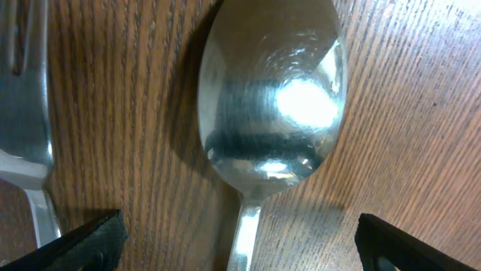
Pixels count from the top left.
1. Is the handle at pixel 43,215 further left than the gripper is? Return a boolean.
true
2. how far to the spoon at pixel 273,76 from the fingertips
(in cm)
~5.9 centimeters
